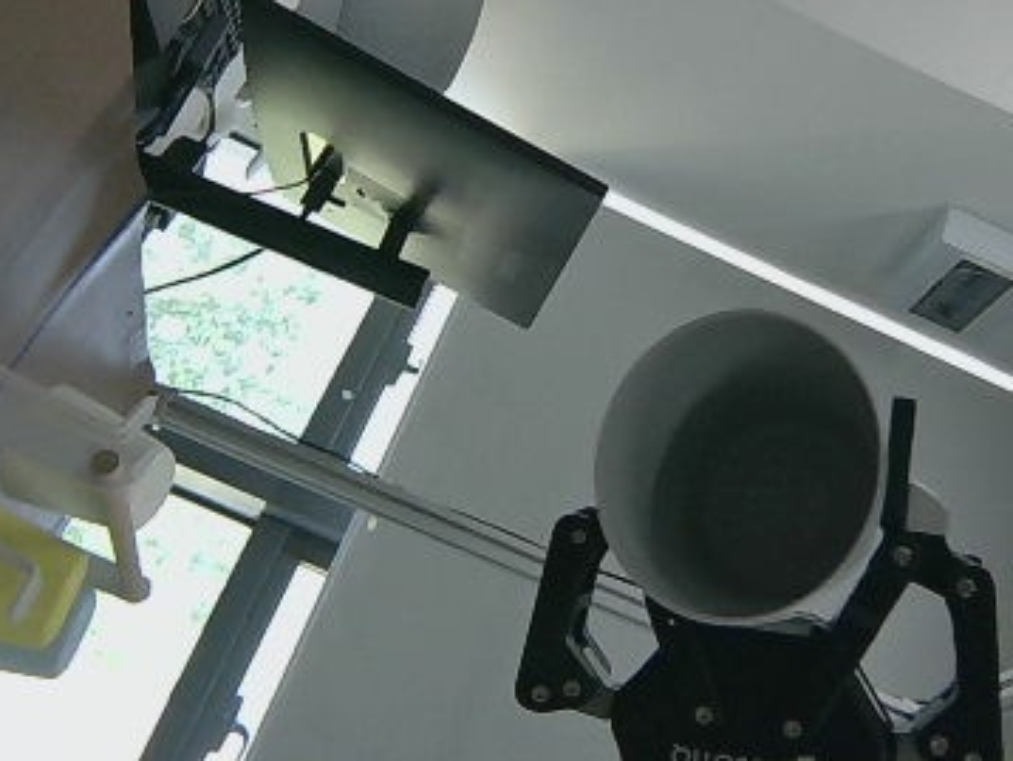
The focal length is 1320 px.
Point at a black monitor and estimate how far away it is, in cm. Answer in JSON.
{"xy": [456, 202], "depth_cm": 114.5}
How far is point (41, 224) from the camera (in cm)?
89.3
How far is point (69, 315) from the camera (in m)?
1.032
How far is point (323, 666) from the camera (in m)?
2.419
